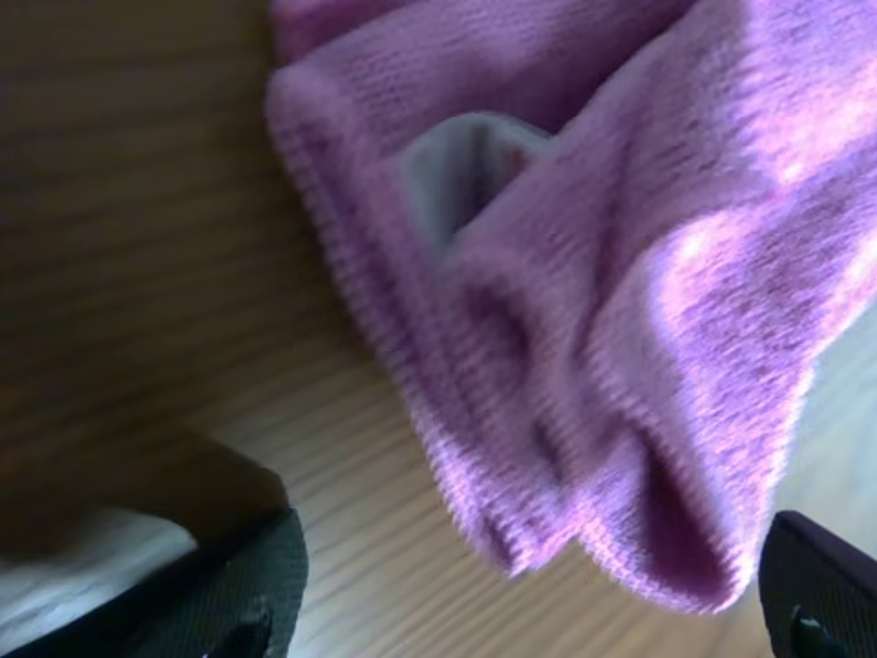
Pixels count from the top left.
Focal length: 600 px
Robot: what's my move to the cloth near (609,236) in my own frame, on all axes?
Roughly 0.013 m to the right, 0.046 m up and 0.015 m forward.
